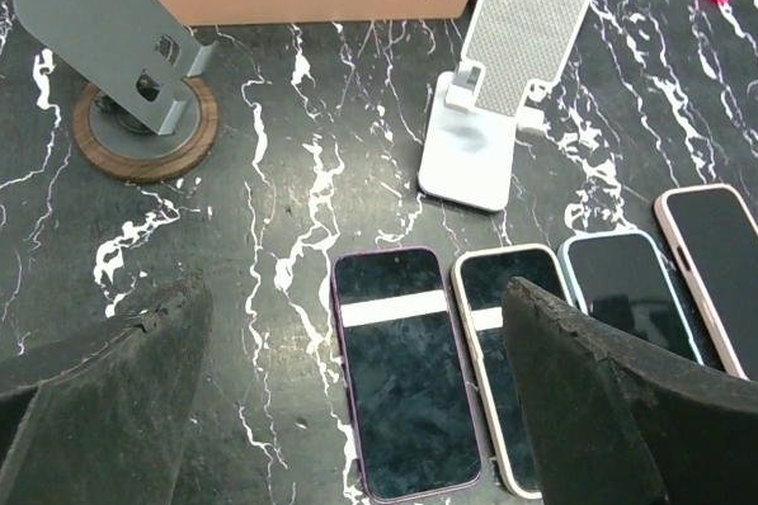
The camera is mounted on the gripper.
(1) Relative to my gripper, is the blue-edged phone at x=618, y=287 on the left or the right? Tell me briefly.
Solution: It's right for the blue-edged phone at x=618, y=287.
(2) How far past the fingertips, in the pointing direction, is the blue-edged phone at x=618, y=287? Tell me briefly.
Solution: That'd be 12.3 cm.
